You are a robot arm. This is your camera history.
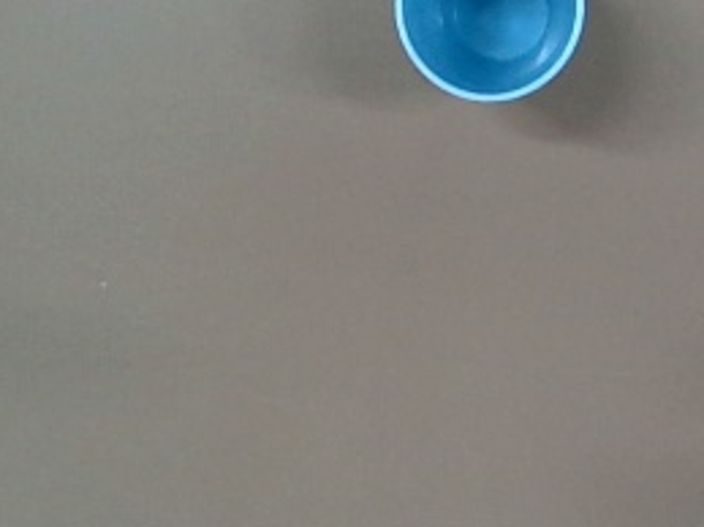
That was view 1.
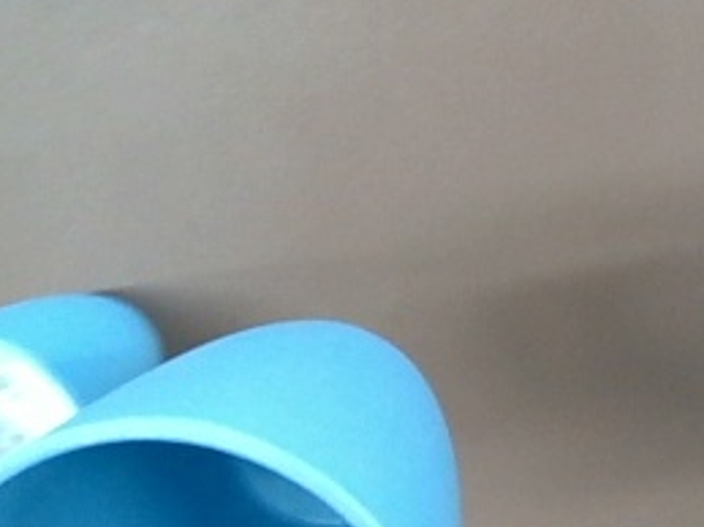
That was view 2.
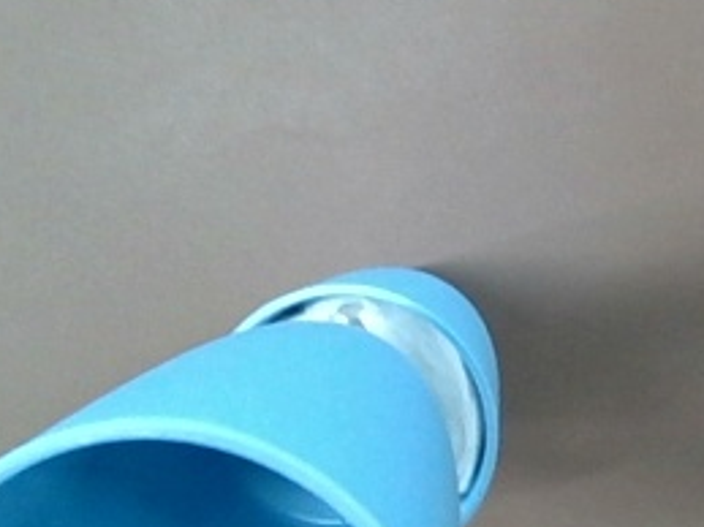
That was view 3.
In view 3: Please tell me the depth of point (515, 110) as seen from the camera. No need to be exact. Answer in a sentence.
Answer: The estimated depth of point (515, 110) from the camera is 14 inches.
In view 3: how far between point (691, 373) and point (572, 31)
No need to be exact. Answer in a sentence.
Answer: The distance of point (691, 373) from point (572, 31) is about 5 inches.
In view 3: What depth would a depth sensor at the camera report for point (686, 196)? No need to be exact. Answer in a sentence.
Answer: The distance between the lens and point (686, 196) is 14 inches.
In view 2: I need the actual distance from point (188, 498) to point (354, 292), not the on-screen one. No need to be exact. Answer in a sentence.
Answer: Point (188, 498) and point (354, 292) sit about 8 inches from each other.
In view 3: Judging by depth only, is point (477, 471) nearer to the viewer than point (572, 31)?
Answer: yes
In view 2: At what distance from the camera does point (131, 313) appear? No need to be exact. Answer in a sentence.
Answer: From the lens, point (131, 313) is about 17 inches away.
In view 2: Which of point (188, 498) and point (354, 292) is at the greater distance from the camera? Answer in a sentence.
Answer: Between point (188, 498) and point (354, 292), the greater distance from the camera belongs to point (354, 292).
